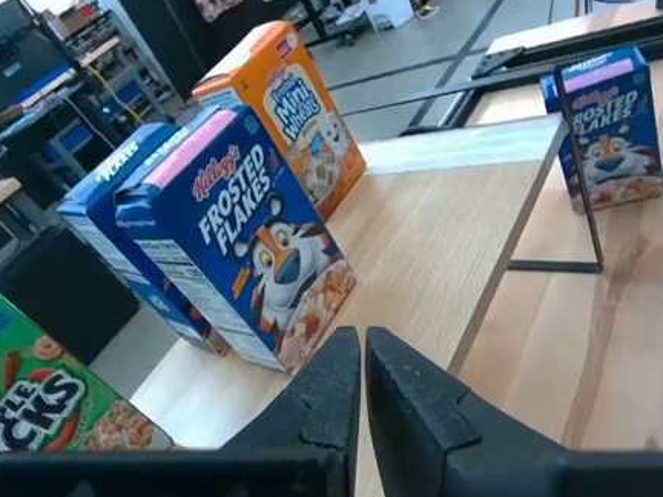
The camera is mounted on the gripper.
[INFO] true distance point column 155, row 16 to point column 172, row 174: 5.46 m
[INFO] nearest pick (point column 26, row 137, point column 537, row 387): point column 537, row 387
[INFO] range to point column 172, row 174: 0.20 m
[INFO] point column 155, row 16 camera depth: 4.89 m
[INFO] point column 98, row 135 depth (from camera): 3.08 m
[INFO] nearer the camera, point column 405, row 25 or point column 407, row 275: point column 407, row 275
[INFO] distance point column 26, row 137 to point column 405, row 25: 2.80 m
